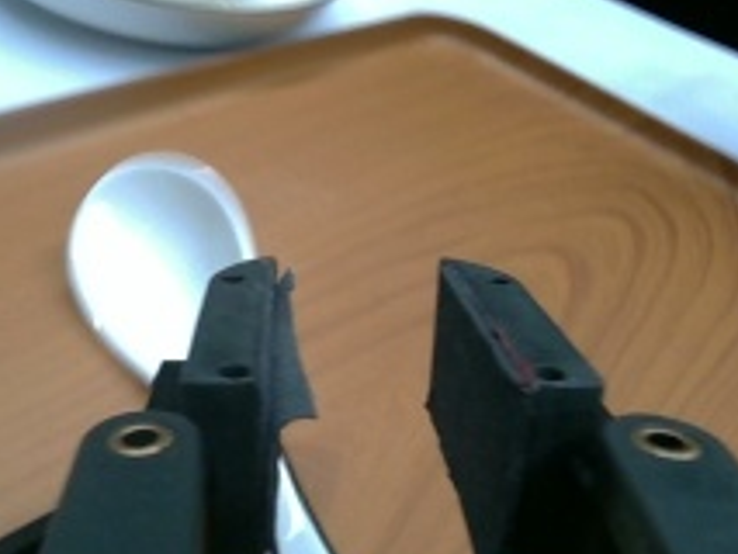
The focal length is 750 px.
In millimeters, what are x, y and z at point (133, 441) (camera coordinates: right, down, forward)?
(-22, 16, 69)

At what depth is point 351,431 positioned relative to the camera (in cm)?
18.3

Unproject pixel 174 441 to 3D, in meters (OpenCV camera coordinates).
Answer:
(-0.018, 0.015, 0.068)

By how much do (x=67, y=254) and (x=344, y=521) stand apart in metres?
0.103

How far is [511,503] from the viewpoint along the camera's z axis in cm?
7.5

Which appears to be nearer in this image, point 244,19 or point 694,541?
point 694,541

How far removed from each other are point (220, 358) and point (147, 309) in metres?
0.118

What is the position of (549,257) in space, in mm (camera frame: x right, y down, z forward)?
(60, -6, 264)

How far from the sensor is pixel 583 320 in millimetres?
243

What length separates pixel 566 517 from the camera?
0.248ft

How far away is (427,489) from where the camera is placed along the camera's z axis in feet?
0.581

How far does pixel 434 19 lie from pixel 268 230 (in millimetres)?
193

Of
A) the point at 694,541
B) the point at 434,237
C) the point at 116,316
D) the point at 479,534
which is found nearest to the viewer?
the point at 694,541

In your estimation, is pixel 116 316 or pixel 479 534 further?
pixel 116 316

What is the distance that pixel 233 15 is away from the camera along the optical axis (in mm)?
296

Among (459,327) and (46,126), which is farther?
(46,126)

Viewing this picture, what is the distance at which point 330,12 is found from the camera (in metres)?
0.378

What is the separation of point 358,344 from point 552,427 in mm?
134

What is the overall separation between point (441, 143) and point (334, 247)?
0.090 meters

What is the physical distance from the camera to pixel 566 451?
2.92 inches

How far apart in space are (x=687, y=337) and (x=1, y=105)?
23.5cm

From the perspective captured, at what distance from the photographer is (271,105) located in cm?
29.1

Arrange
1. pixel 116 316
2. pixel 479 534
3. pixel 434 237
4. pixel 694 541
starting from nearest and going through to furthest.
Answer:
pixel 694 541
pixel 479 534
pixel 116 316
pixel 434 237
